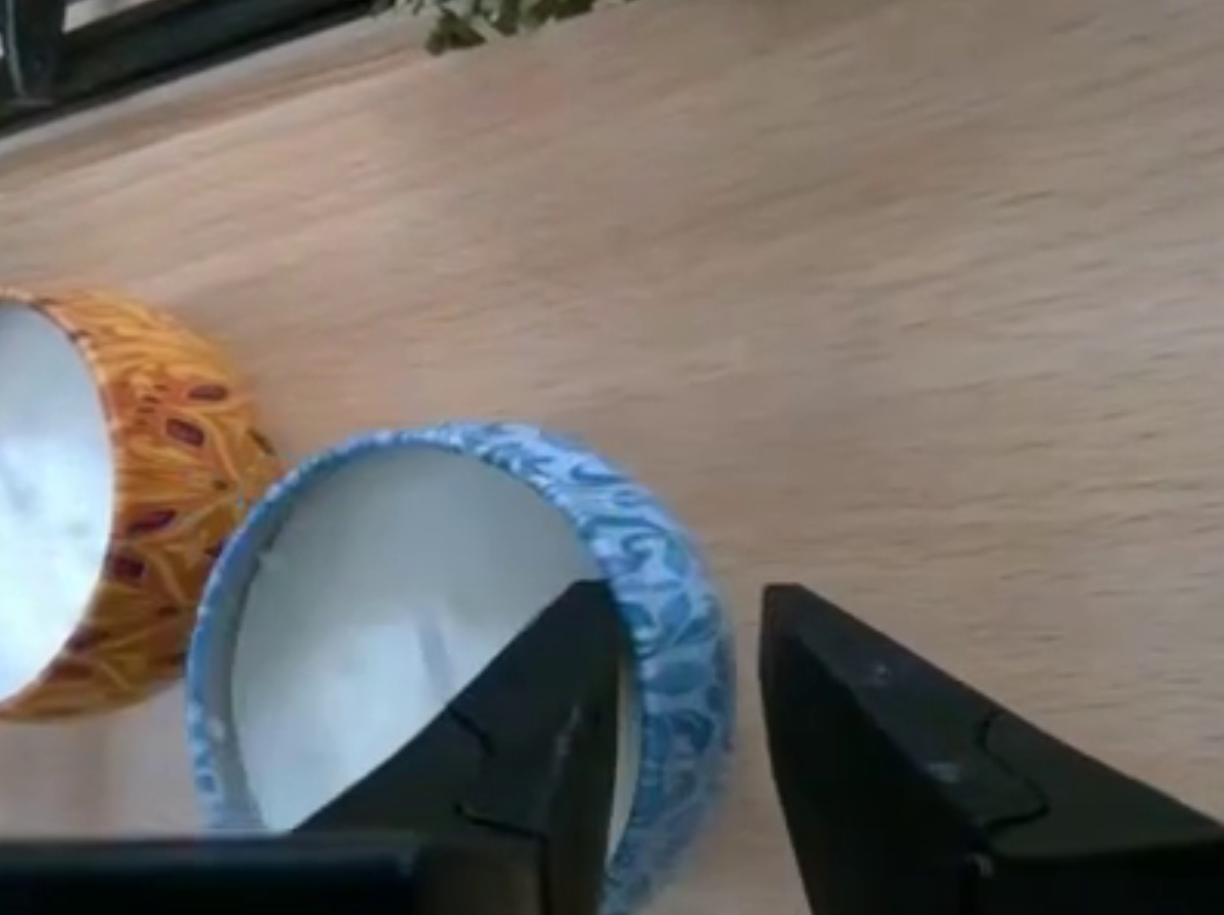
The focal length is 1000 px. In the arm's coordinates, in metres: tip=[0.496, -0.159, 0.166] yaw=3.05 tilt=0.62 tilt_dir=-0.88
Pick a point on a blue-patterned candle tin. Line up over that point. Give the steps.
Blue-patterned candle tin: at (639, 549)
Spot straight below the gripper: (706, 619)
Gap right in the image: about -0.003 m
Gap up in the image: about 0.008 m
Image right, in the arm's axes = (cos(yaw), sin(yaw)) = (cos(3.05), sin(3.05)) = (-0.996, 0.091)
Image up, in the arm's axes = (-sin(yaw), cos(yaw)) = (-0.091, -0.996)
Move = gap right * image right + gap up * image up = -0.003 * (-0.996, 0.091) + 0.008 * (-0.091, -0.996) = (0.002, -0.008) m
Goal = tip + move = (0.496, -0.159) + (0.002, -0.008) = (0.498, -0.167) m
Length of the move = sqrt(0.002^2 + (-0.008)^2) = 0.008 m
Lined up already (within 0.02 m)? 0.008 < 0.02, so yes
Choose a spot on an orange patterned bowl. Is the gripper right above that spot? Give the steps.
Orange patterned bowl: at (50, 460)
Spot straight below the gripper: (706, 619)
Gap right in the image: about -0.084 m
Gap up in the image: about 0.018 m
Image right, in the arm's axes = (cos(yaw), sin(yaw)) = (cos(3.05), sin(3.05)) = (-0.996, 0.091)
Image up, in the arm's axes = (-sin(yaw), cos(yaw)) = (-0.091, -0.996)
Move = gap right * image right + gap up * image up = -0.084 * (-0.996, 0.091) + 0.018 * (-0.091, -0.996) = (0.082, -0.026) m
Goal = tip + move = (0.496, -0.159) + (0.082, -0.026) = (0.578, -0.185) m
Length of the move = sqrt(0.082^2 + (-0.026)^2) = 0.086 m
Lined up (within 0.02 m)? 0.086 >= 0.02, so no
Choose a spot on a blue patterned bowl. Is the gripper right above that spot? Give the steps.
Blue patterned bowl: at (420, 537)
Spot straight below the gripper: (706, 619)
Gap right in the image: about -0.030 m
Gap up in the image: about 0.008 m
Image right, in the arm's axes = (cos(yaw), sin(yaw)) = (cos(3.05), sin(3.05)) = (-0.996, 0.091)
Image up, in the arm's axes = (-sin(yaw), cos(yaw)) = (-0.091, -0.996)
Move = gap right * image right + gap up * image up = -0.030 * (-0.996, 0.091) + 0.008 * (-0.091, -0.996) = (0.029, -0.011) m
Goal = tip + move = (0.496, -0.159) + (0.029, -0.011) = (0.525, -0.170) m
Length of the move = sqrt(0.029^2 + (-0.011)^2) = 0.031 m
Lined up (within 0.02 m)? 0.031 >= 0.02, so no
